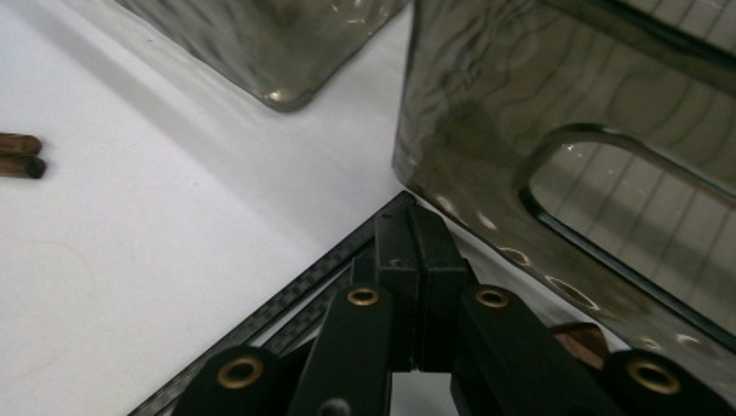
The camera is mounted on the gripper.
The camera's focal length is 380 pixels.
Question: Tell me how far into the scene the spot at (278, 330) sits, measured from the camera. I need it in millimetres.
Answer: 98 mm

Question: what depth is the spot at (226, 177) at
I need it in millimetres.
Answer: 120 mm

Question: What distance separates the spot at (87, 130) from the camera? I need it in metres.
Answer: 0.127 m

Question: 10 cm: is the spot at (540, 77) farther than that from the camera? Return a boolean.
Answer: false

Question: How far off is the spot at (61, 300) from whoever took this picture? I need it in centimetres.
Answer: 10.7 cm

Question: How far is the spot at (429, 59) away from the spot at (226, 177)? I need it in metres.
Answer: 0.078 m

